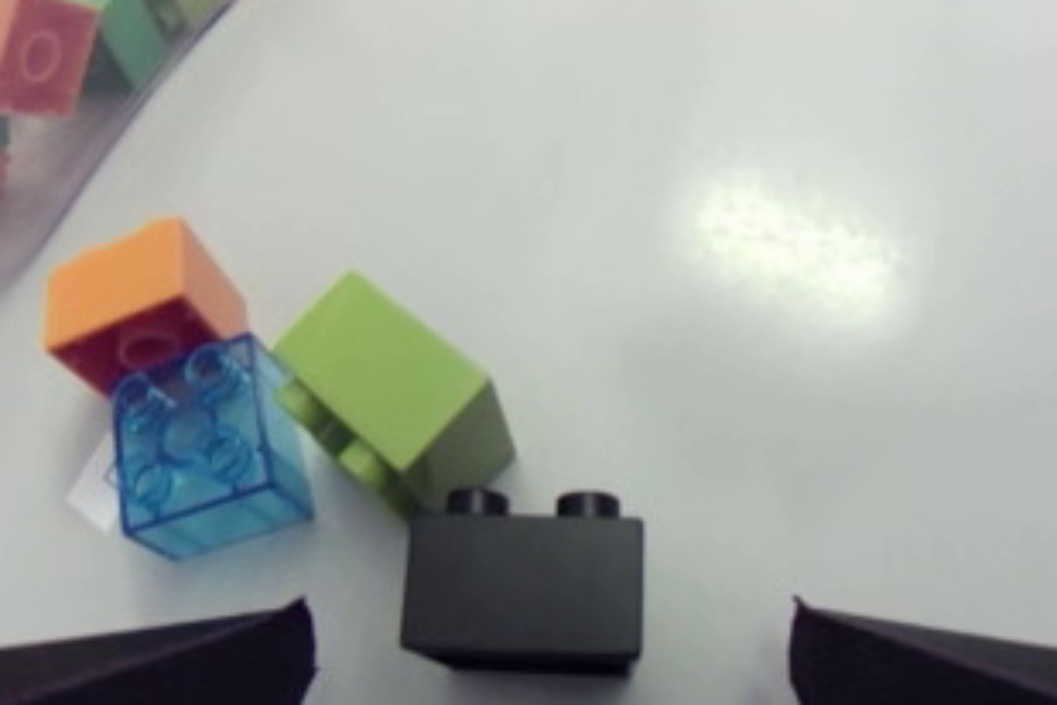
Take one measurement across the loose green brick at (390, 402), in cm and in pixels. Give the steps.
True size ≈ 2.5 cm
Endpoints: (336, 456), (450, 343)
Size in the image = √((450 - 336)² + (456 - 343)²) = 161 px
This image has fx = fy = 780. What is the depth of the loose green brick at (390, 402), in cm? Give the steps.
Distance = focal length · true size / size in the image = 780 · 2.5 / 161 = 12.1 cm
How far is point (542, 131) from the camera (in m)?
0.17
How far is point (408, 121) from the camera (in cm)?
17.4
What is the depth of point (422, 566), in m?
0.10
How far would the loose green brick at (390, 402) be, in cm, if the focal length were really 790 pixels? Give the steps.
Distance = focal length · true size / size in the image = 790 · 2.5 / 161 = 12.3 cm
